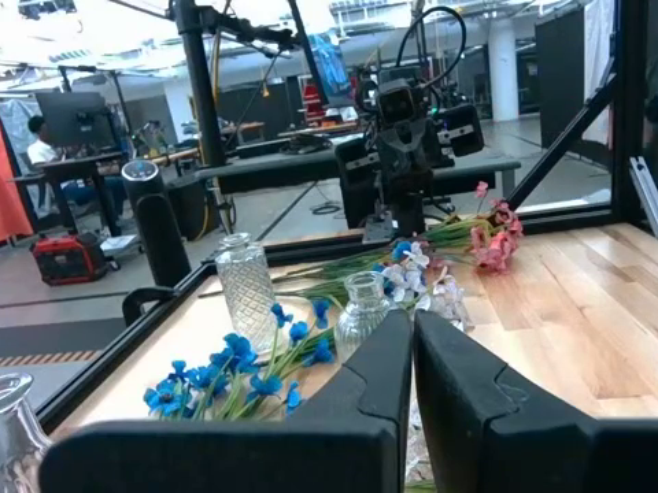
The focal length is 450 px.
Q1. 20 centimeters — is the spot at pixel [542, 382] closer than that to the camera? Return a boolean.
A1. False

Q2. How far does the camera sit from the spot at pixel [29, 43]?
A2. 472 centimeters

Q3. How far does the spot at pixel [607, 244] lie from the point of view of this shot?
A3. 61 centimeters

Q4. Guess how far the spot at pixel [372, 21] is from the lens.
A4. 419 centimeters

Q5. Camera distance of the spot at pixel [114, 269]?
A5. 404 centimeters

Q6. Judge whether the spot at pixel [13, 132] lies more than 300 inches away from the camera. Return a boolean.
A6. False

